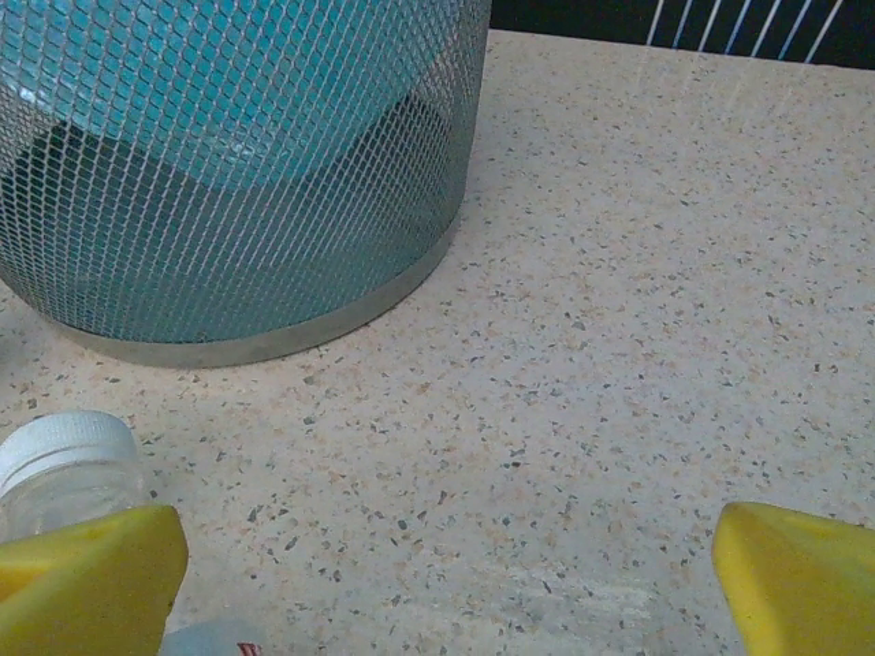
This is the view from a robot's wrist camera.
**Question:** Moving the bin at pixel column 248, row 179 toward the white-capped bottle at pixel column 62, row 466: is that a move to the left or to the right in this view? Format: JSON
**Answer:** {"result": "left"}

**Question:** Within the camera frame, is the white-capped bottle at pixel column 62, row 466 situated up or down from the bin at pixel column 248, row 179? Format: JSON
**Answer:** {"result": "down"}

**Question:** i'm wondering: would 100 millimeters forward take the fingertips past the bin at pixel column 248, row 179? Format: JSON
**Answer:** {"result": true}

